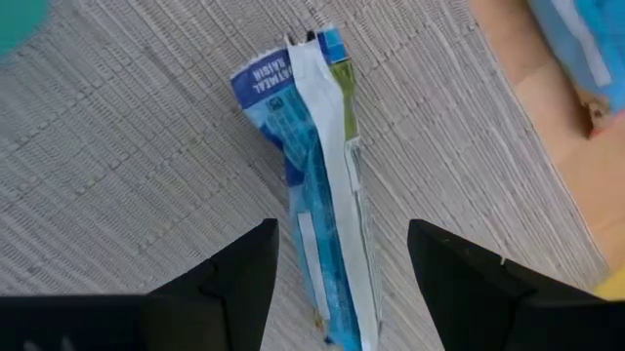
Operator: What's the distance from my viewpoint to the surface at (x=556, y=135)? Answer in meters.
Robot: 0.154 meters.
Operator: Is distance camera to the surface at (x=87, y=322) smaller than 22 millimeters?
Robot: No.
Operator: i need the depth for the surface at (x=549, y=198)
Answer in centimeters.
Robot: 16.2 centimeters.
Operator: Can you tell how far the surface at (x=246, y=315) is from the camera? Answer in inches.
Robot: 2.8 inches.
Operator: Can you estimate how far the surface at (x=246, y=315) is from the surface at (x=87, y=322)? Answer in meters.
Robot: 0.040 meters.
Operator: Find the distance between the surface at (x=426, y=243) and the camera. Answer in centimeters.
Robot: 9.2 centimeters.
